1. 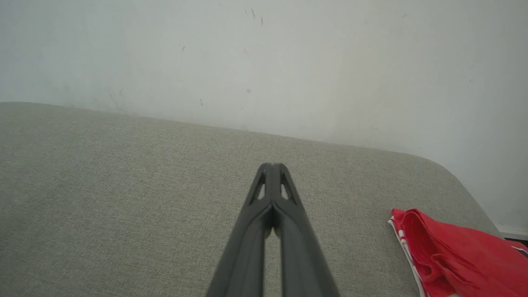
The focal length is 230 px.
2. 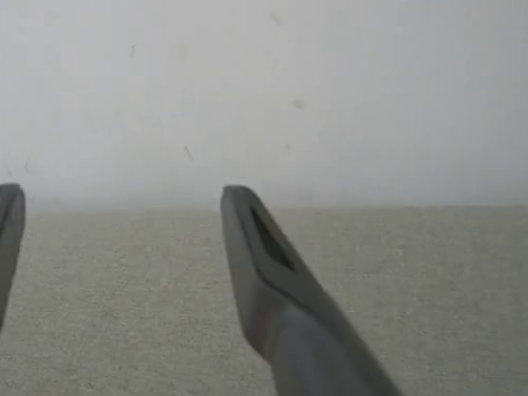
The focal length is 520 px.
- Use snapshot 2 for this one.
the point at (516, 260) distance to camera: 34.9 cm
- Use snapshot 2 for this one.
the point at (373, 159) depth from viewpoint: 54.5 cm
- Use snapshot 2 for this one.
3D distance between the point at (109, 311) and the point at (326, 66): 29.2 cm
